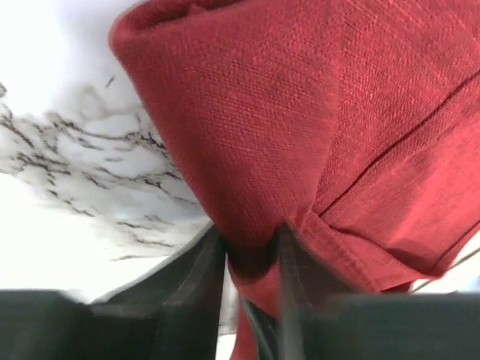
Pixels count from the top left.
### left/right distance from the fingertips to the cloth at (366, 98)
Measure in millimetres. Leave out the unit. Positive means right.
+41

### Report the depth value at the cloth. Measure in millimetres. Leave out the unit.
135

